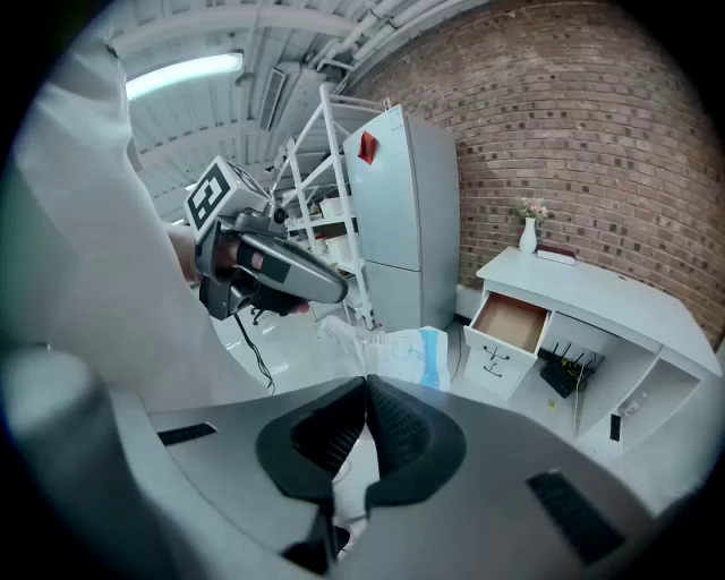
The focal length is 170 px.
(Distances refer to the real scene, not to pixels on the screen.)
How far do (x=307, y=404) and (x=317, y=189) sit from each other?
217.0 centimetres

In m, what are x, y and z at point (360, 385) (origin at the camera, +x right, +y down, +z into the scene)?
(-0.003, 0.060, 0.099)

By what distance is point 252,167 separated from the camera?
319.7 cm

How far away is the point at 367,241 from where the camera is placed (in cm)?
116.0

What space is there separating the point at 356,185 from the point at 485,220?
90.3 cm

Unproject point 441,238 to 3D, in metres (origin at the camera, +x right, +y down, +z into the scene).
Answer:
(0.470, -0.320, 0.979)

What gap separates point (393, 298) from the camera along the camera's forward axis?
1195 mm

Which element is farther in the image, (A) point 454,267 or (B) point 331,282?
(A) point 454,267

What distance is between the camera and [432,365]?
0.413 ft

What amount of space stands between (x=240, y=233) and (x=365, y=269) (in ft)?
4.028

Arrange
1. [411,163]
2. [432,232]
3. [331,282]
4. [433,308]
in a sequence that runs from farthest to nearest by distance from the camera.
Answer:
[433,308] > [432,232] > [411,163] > [331,282]

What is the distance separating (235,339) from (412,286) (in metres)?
2.137

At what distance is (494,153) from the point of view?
732 mm

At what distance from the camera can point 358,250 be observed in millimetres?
1289

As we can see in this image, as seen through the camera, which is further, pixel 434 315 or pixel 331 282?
pixel 434 315

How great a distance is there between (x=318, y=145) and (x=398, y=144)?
1.325 metres

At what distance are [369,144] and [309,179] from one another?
874 mm

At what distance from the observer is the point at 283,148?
186.1 cm

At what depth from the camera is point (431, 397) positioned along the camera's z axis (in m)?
0.074

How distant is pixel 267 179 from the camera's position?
303.0 cm

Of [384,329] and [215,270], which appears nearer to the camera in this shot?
[215,270]

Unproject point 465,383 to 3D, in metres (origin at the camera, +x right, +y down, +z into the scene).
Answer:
(0.652, 0.607, 0.940)

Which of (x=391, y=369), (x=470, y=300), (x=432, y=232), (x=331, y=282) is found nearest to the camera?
(x=391, y=369)
